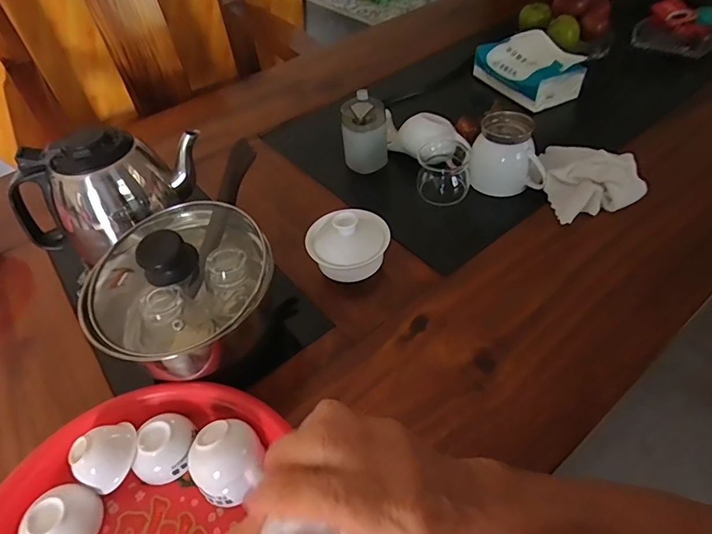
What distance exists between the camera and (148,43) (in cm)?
127.1

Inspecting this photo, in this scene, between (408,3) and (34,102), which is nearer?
(34,102)

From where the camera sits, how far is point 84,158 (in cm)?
43.8

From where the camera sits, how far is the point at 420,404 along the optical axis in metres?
0.39

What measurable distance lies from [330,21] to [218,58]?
471mm

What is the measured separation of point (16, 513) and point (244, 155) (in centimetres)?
34.2

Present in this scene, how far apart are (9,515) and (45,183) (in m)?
0.30

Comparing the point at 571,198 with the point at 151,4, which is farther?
the point at 151,4

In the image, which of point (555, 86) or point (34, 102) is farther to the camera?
point (34, 102)

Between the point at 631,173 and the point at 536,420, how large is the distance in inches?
12.58

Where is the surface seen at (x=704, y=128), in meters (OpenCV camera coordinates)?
(0.509, -0.202, 0.667)

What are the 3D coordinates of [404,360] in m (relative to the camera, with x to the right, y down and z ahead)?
(0.044, 0.086, 0.416)

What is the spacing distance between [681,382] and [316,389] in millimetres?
1167

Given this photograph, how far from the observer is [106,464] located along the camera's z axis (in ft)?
1.15

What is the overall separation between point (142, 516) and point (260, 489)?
0.635 feet

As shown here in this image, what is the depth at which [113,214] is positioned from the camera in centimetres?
46.7

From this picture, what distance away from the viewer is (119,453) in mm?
351

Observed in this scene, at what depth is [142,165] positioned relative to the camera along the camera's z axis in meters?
0.47

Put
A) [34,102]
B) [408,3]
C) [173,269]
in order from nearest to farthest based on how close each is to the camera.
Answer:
[173,269], [34,102], [408,3]

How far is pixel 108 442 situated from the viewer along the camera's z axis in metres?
0.35

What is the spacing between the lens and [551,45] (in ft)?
2.31

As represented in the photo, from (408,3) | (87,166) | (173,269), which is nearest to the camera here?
(173,269)

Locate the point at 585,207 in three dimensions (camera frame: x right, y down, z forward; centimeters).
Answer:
(25.9, -6.7, 51.7)
